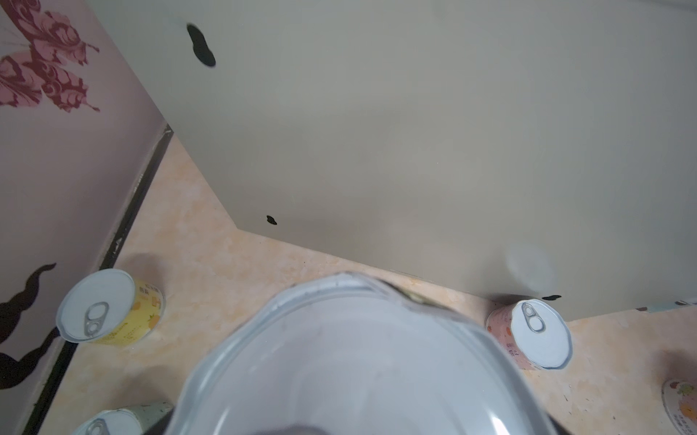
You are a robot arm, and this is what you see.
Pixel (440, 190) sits 8.0 inches from the camera.
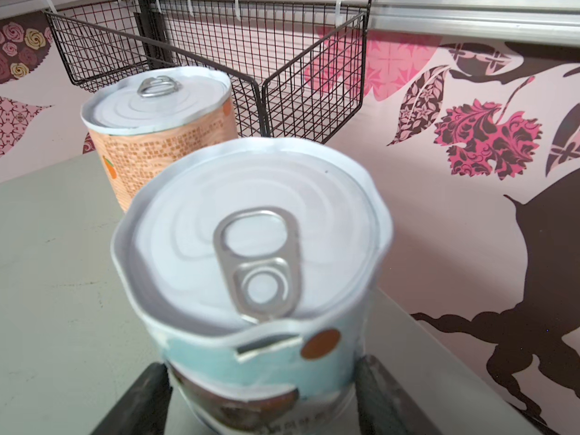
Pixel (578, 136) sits 10.8 inches from the camera.
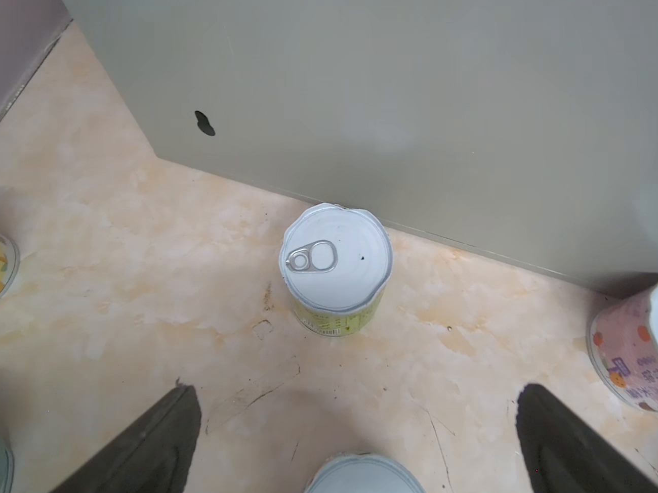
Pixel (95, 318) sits 10.7 inches from the camera.
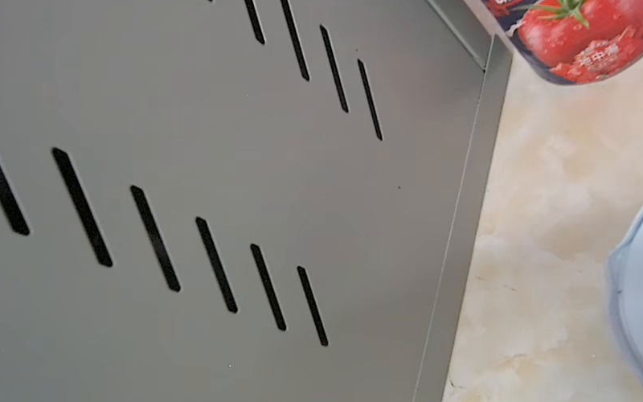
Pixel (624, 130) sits 8.6 inches from the camera.
